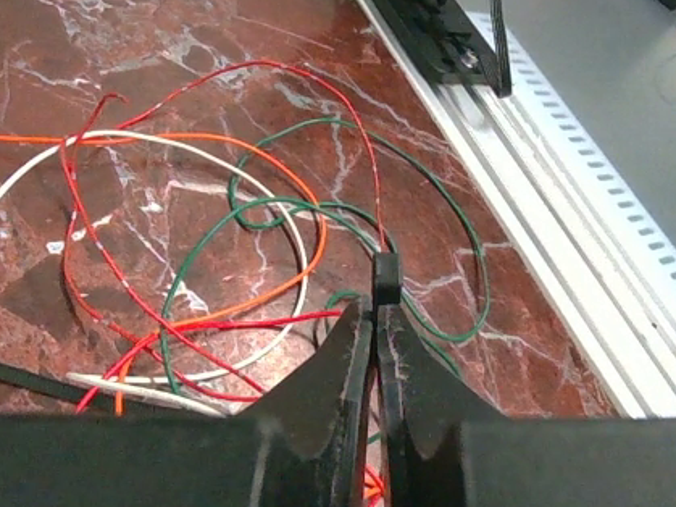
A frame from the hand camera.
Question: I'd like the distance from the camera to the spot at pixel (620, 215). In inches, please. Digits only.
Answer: 15.0

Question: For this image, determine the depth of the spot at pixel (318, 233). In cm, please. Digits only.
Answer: 28.0

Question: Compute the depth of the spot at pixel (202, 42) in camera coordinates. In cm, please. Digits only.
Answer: 32.3

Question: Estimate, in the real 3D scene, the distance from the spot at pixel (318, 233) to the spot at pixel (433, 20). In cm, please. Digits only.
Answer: 20.1

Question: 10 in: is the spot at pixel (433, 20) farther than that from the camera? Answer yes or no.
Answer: Yes.

